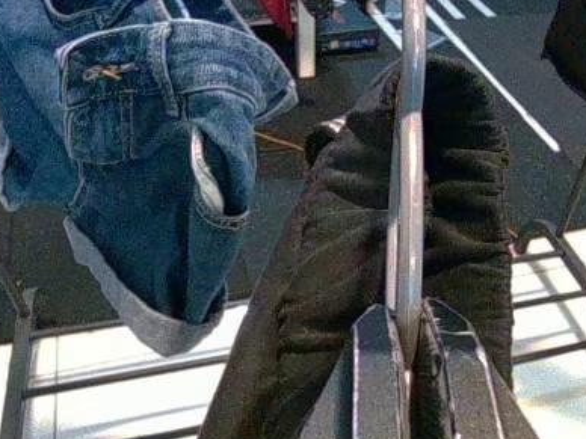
- What distance separates the spot at column 234, row 15 from the camera?
- Around 0.462 m
- Need the farther of the spot at column 145, row 159 and the spot at column 484, row 130 from the camera.
- The spot at column 145, row 159
- Could you estimate how far the spot at column 417, row 365 is from the camera?
- Around 0.089 m
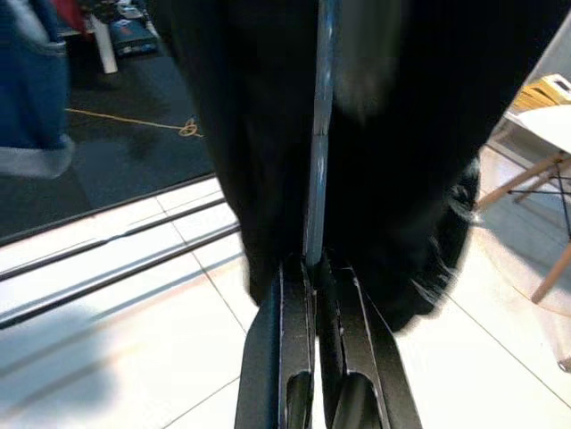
- What distance separates the spot at column 181, row 281 from the camera?
- Around 0.959 m
- Could you estimate how far the spot at column 189, row 276 is from the camera?
- Around 0.972 m
